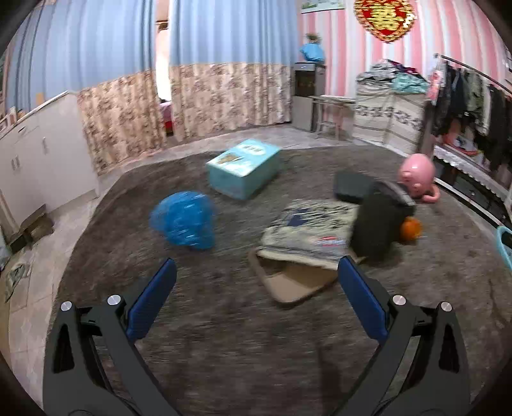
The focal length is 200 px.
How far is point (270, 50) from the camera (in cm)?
211.0
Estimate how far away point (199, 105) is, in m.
2.083
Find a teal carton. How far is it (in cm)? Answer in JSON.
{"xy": [242, 169], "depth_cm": 27.7}
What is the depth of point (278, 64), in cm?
229.0
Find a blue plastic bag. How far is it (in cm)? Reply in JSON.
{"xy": [184, 217], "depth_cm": 19.2}
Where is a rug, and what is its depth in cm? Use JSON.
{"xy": [223, 350], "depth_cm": 12.4}
